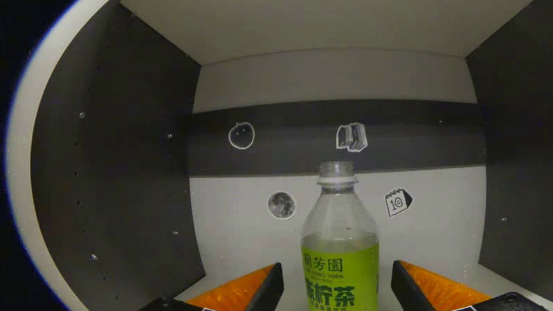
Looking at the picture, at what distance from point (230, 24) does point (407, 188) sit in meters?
0.34

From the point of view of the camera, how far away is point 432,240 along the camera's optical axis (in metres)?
0.23

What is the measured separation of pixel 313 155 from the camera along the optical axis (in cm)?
27.1

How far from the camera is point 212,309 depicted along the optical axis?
0.09 metres

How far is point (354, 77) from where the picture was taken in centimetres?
26.8

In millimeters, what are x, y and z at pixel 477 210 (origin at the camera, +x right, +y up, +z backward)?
(290, -93, -215)

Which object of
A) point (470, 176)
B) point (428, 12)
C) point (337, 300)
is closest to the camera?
point (337, 300)

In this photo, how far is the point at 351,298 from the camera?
0.12 metres

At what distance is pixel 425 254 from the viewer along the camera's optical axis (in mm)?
230

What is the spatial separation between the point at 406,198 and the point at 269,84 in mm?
252

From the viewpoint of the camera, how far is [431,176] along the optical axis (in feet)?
0.78

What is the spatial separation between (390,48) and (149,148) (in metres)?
0.37

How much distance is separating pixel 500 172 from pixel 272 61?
0.37 meters

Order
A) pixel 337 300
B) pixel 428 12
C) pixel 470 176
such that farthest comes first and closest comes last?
pixel 470 176
pixel 428 12
pixel 337 300

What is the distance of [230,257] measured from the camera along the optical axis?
0.29 metres

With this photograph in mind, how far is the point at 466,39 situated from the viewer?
191 millimetres

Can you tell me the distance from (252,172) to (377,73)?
0.23 meters

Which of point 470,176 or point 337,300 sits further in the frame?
point 470,176

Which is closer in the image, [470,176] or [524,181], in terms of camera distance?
[524,181]

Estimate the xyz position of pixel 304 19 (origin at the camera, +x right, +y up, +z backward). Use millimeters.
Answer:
(21, 198, -233)

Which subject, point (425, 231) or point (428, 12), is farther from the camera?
point (425, 231)

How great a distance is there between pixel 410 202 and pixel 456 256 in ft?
0.46

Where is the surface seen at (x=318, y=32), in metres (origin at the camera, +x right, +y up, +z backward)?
(0.044, 0.193, -0.259)
